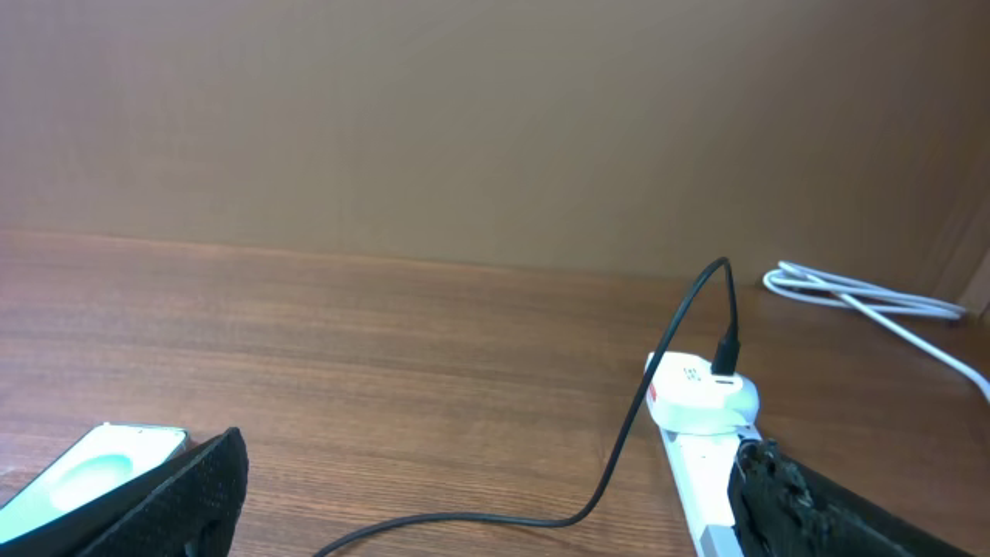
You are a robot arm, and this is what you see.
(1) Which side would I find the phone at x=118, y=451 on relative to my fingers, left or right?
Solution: left
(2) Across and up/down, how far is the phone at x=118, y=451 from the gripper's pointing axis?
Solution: 24.0cm to the left and 16.4cm down
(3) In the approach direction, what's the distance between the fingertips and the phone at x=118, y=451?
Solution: about 17.1cm
